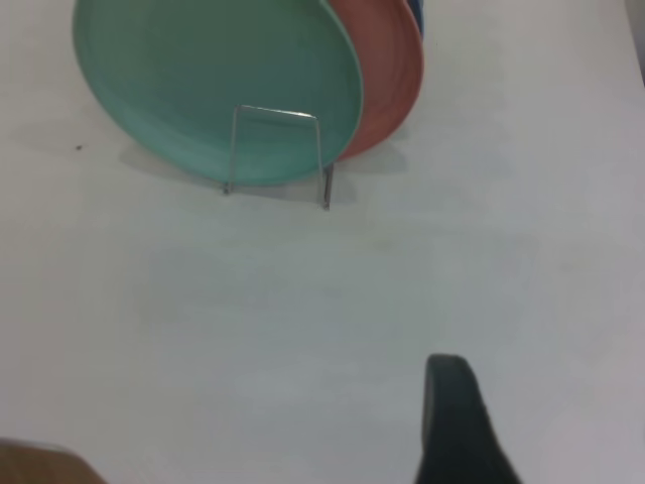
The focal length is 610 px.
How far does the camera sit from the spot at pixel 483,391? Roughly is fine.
0.44 meters
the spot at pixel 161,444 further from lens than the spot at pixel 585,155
No
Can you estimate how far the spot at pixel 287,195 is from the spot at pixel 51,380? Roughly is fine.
0.23 meters
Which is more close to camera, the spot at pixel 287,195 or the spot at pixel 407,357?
The spot at pixel 407,357
